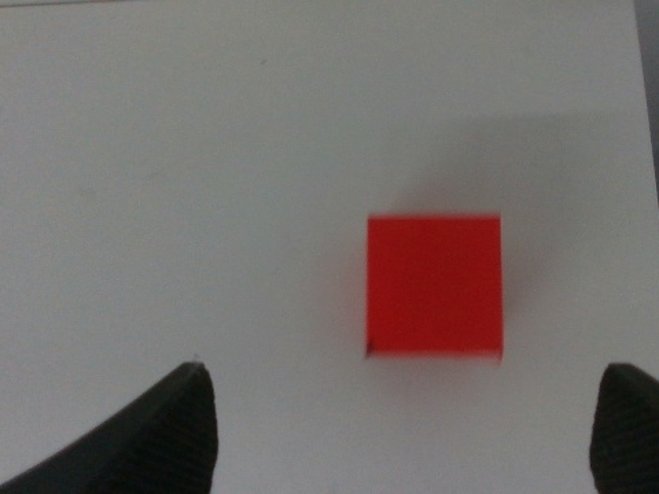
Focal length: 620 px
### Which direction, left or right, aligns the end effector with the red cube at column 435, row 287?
Right

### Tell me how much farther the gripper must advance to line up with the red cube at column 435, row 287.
108 millimetres

